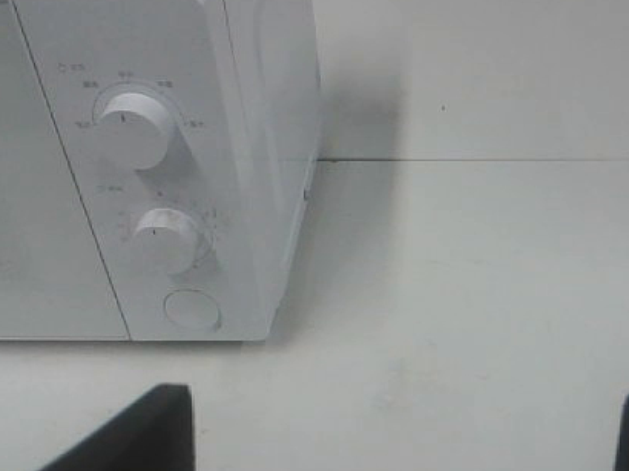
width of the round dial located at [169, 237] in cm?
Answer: approx. 3.9 centimetres
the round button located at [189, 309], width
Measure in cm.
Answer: approx. 3.5 centimetres
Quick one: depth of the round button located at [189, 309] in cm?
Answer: approx. 48.3 centimetres
